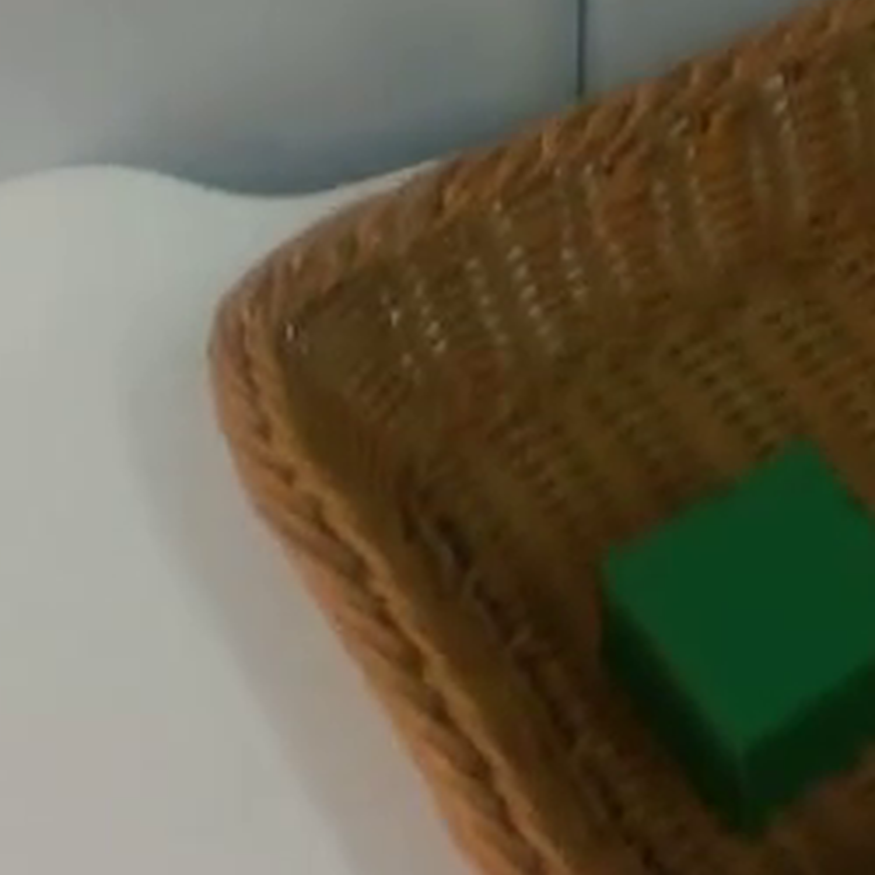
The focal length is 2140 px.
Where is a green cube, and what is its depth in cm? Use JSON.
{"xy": [771, 624], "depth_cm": 40.5}
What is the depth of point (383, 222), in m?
0.44
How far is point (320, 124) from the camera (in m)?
0.54
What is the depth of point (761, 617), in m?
0.41
